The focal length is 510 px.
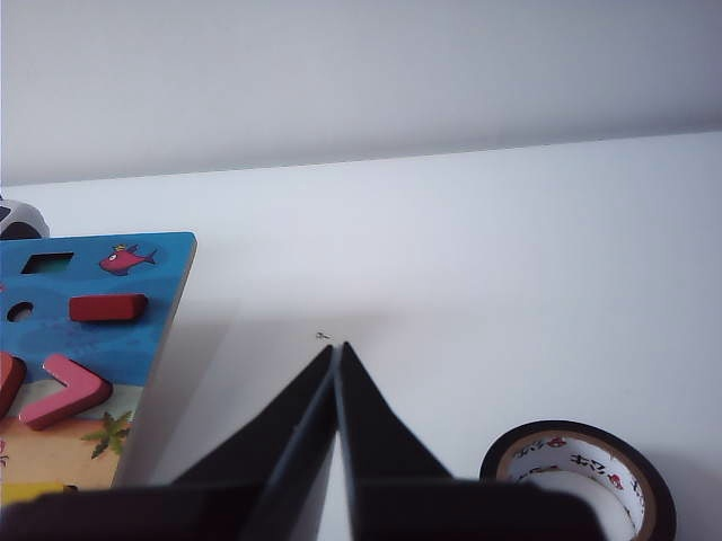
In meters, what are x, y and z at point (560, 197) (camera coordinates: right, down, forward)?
(0.151, -0.056, 0.402)

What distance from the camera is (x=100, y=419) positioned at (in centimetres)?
20.3

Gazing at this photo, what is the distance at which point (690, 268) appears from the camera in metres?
0.303

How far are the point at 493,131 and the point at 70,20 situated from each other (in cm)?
41.4

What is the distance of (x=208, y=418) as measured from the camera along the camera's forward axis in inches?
9.41

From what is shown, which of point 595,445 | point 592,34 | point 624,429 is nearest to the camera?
point 595,445

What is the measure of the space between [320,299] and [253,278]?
5.6 cm

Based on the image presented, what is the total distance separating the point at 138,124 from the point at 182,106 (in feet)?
0.175

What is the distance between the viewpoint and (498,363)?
0.833ft

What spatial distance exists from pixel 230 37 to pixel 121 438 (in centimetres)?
39.8

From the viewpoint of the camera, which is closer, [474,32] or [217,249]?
[217,249]

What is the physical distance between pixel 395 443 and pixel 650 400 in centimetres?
19.4

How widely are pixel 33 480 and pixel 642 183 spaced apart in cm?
43.1

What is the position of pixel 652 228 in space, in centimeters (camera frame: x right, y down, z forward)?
(19.2, -2.7, 34.7)

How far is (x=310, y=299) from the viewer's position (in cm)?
31.5

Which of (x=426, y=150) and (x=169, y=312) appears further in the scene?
(x=426, y=150)

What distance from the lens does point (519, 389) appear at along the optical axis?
23.8 cm

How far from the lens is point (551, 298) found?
294 mm

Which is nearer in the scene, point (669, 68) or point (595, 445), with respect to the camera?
point (595, 445)

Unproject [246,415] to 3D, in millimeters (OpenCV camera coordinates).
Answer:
(-56, 68, 239)

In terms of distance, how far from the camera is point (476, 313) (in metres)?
0.289

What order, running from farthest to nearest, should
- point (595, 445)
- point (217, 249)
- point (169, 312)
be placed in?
point (217, 249) → point (169, 312) → point (595, 445)

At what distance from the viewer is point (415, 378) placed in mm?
251
